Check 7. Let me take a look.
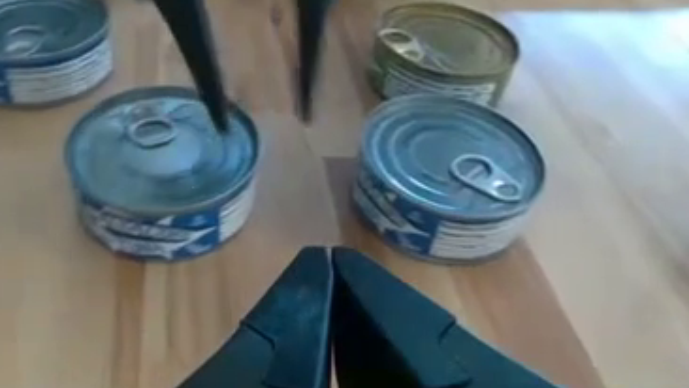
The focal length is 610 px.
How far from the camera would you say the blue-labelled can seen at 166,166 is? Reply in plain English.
Roughly 10.0 in from the viewpoint.
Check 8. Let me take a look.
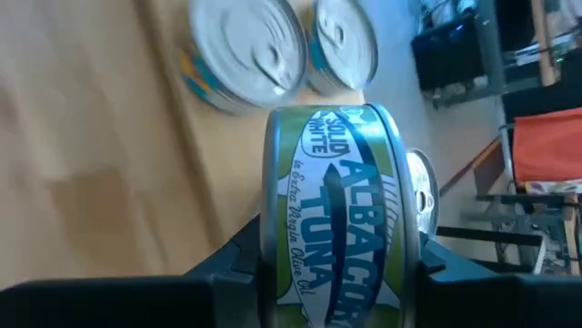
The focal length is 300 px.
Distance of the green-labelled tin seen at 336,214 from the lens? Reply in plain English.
Maybe 2.6 in.
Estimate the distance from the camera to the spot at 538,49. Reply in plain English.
It's 86.0 in away.
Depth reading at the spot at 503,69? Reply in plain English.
About 87.8 in from the camera.
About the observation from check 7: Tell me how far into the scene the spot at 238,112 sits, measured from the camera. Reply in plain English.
The spot at 238,112 sits about 11.3 in away.
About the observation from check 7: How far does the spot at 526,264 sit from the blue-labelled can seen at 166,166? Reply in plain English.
Straight line: 6.5 in.
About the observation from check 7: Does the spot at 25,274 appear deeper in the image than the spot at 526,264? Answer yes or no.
No.
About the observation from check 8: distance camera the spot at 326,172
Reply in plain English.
About 2.7 in.
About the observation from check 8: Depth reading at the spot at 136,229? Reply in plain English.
The depth is 7.8 in.
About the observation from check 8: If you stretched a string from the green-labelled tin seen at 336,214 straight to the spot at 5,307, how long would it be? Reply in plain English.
Roughly 2.1 in in a straight line.
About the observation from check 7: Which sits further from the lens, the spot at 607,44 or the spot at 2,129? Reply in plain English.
the spot at 607,44
